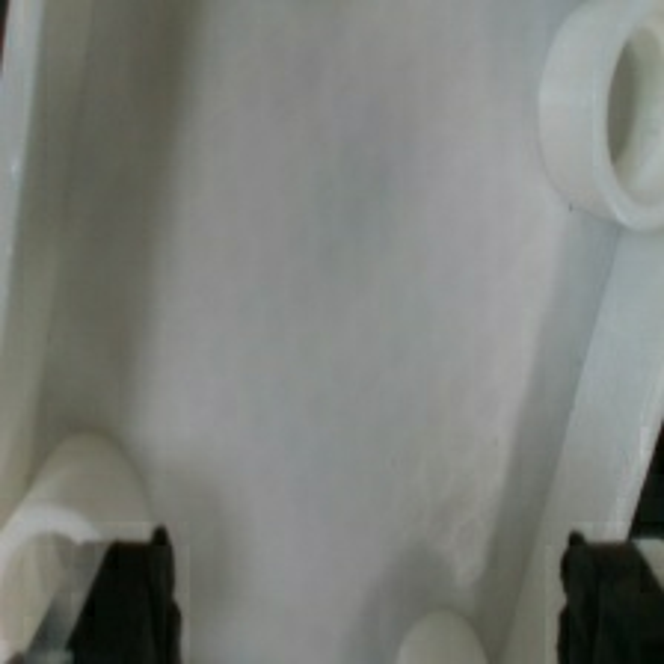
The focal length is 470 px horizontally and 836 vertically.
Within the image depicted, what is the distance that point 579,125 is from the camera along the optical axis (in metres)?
0.122

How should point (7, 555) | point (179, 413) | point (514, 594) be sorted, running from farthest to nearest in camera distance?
point (514, 594) > point (179, 413) > point (7, 555)

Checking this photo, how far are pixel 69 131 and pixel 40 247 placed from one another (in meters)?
0.019

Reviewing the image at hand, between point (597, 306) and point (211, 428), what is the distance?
4.79 inches

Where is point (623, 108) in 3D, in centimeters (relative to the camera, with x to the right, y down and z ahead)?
(8.3, -3.6, 13.6)

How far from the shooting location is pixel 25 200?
109mm

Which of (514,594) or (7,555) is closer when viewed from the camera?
(7,555)

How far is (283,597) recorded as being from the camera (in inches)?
5.90

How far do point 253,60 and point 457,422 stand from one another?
8.7 cm

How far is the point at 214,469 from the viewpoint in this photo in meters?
0.141

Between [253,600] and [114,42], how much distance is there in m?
0.099

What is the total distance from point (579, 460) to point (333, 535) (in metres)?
0.080

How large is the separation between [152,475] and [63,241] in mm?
44

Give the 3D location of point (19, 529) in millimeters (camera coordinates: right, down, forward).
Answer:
(-77, 27, 113)

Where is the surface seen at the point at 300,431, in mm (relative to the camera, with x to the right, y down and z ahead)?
(-11, 18, 143)

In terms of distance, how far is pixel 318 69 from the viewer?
0.129m

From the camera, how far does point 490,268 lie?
143 millimetres

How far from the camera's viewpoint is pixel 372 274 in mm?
139

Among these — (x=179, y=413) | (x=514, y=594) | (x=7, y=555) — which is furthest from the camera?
(x=514, y=594)

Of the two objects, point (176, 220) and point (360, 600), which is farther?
point (360, 600)

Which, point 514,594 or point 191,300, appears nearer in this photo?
point 191,300

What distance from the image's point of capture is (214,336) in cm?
13.6

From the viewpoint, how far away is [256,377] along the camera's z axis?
0.457 ft
